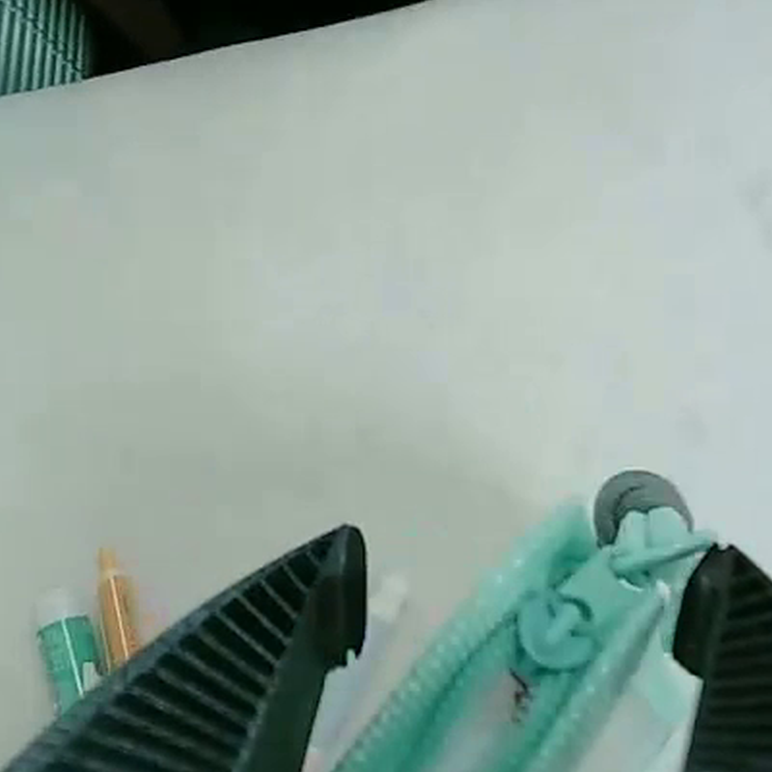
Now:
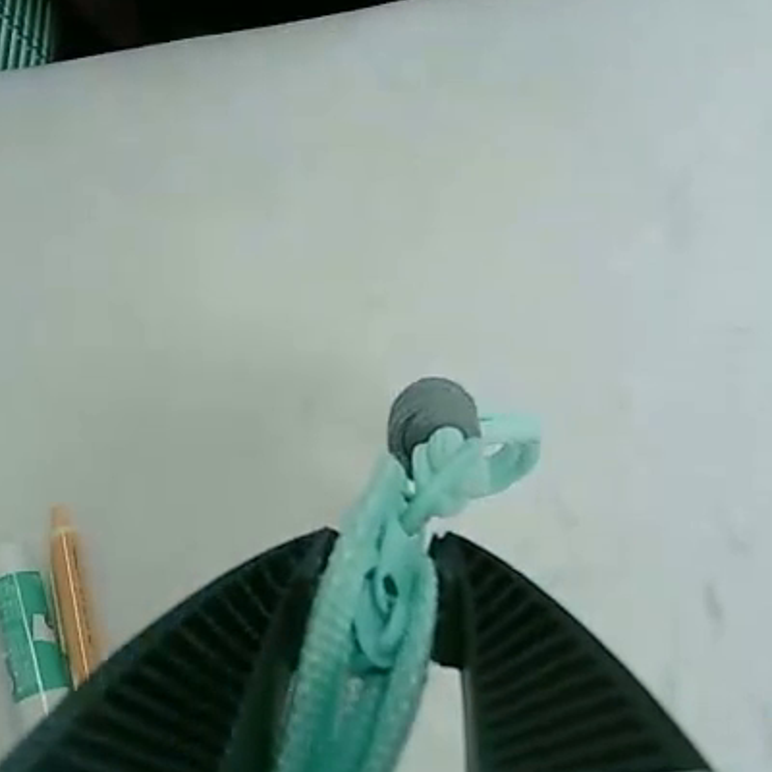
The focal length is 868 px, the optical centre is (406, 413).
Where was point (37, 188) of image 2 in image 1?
[73, 210]
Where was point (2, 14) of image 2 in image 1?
[37, 29]
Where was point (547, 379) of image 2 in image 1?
[623, 396]
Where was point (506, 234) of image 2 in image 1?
[571, 239]
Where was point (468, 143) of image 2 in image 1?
[525, 142]
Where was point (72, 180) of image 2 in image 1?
[108, 201]
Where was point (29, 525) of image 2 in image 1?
[76, 567]
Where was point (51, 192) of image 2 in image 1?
[87, 214]
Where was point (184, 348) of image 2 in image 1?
[230, 374]
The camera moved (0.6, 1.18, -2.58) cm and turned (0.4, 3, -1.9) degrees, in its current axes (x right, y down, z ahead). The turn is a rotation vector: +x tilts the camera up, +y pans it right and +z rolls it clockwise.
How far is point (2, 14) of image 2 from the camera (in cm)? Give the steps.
In image 1: (37, 29)
Lens distortion: small
Without the rotation = (37, 29) rotated by (-0.4, -3, 1.9) degrees = (-3, 14)
Disparity in x = -3 - 2 = -5 px, too small to triangulate
Estimated depth ≈ 101.6 cm
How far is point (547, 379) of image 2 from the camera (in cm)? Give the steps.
In image 1: (623, 396)
Lens distortion: small
Without the rotation = (623, 396) rotated by (-0.4, -3, 1.9) degrees = (576, 409)
Disparity in y = 409 - 379 = 30 px
Pixels from centre = 409 - 413 = -4 px
Depth = (focal length · move down - pixels from centre · move ahead) / disparity = (868 · 1.18 - (-4) · (-2.58)) / 30 = (1024.24 - 10.32) / 30 = 1013.92 / 30 = 33.8 cm
